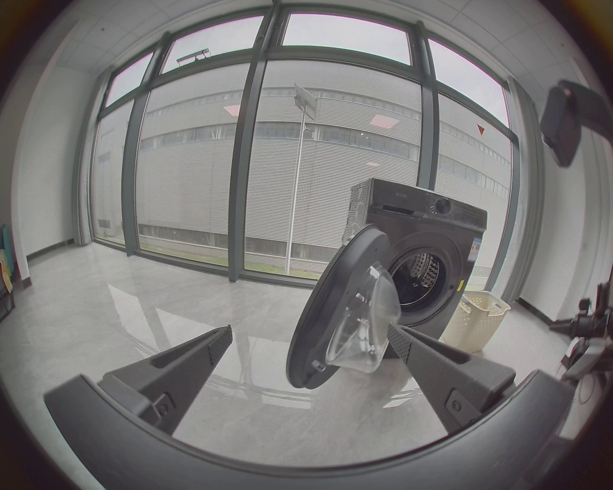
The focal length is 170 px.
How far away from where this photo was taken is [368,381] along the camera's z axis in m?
0.604

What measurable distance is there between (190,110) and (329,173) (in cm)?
142.7

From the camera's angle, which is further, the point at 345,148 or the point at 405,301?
the point at 345,148

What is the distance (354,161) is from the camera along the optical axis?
117.4 centimetres

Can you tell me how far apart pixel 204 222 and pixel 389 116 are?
1.829 m

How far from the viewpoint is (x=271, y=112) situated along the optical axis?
3.615ft

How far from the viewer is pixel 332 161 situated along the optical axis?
1.185 m

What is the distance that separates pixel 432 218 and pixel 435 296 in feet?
1.238

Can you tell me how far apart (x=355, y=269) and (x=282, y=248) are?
3.786ft

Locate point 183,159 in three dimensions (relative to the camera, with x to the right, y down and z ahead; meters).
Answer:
(-1.120, -0.783, 1.204)

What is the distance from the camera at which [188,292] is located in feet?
3.499

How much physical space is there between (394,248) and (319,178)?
870 millimetres

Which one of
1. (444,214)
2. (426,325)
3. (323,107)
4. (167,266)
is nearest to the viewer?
(444,214)

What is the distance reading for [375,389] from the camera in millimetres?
554

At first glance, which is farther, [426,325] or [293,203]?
[293,203]

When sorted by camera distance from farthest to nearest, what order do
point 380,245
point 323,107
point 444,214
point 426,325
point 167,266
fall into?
point 167,266 → point 323,107 → point 426,325 → point 444,214 → point 380,245

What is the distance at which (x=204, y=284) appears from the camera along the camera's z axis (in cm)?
121.1

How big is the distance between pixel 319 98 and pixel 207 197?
125.0 cm

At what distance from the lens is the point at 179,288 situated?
109.2 cm

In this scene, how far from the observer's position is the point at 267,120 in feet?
3.681

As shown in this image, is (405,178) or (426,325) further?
(405,178)

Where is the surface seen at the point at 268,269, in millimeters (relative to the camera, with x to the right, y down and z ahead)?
(-328, 220, 1448)

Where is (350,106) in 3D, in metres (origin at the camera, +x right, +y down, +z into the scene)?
(0.354, -1.101, 1.054)
